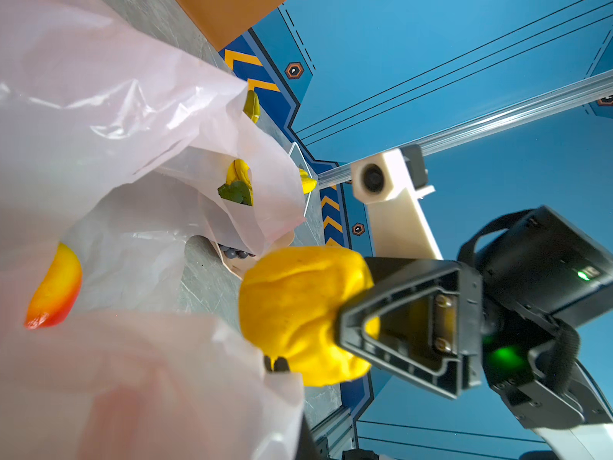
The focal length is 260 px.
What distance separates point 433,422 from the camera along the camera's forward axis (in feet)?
2.313

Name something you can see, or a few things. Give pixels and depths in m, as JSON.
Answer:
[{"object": "yellow lobed fruit", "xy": [297, 314], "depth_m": 0.120}]

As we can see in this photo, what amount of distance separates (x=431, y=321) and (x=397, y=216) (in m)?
0.077

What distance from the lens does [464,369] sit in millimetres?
141

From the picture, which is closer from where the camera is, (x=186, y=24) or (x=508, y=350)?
(x=508, y=350)

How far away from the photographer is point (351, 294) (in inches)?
4.87

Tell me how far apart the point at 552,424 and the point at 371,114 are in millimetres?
723

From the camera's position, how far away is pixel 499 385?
233mm

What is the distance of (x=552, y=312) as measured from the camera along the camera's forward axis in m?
0.203

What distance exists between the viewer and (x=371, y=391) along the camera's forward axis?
77.6cm

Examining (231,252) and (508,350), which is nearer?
(508,350)

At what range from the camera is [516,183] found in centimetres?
78.9

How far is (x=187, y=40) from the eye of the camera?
1.440 feet

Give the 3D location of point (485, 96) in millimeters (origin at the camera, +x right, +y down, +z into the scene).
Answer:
(481, -342, 762)

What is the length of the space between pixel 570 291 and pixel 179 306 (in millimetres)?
359

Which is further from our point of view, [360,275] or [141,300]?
[141,300]

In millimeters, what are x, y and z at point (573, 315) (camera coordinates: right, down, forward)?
(179, 54, 200)

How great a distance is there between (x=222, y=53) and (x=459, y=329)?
654mm
